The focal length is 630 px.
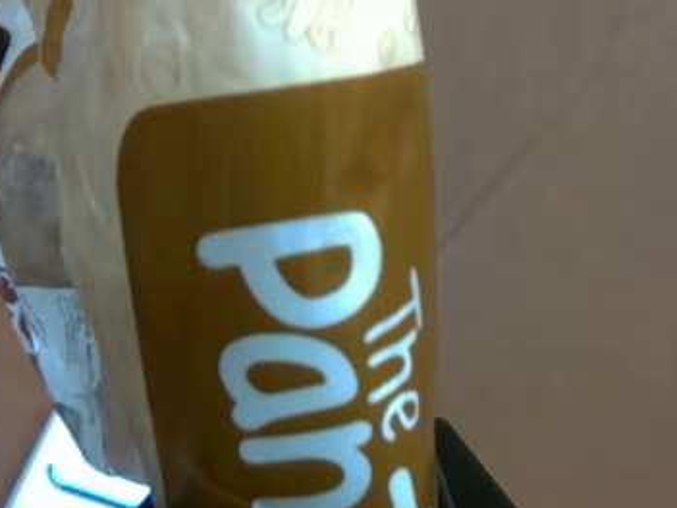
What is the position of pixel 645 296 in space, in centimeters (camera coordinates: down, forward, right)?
(2.3, 34.3, 16.7)

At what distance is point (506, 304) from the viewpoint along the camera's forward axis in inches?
14.91

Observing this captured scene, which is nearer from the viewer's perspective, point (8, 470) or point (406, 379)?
point (406, 379)

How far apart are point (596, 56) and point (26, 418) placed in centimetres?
43.8

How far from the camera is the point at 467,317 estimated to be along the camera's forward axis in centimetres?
39.5

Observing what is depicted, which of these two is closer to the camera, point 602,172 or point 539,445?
point 602,172

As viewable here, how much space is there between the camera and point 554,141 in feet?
1.051

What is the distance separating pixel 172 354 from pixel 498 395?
384 mm

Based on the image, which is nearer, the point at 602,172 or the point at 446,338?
the point at 602,172

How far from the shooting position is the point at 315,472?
0.063 meters

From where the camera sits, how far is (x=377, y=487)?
66 millimetres

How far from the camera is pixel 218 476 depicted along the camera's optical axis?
2.50 inches

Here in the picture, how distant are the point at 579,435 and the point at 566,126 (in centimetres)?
20.6

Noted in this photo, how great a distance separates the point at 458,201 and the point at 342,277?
1.013 feet

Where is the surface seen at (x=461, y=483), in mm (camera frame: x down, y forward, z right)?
(26, 72, 14)

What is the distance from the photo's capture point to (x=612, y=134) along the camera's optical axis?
0.308 metres

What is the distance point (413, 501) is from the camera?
69 mm
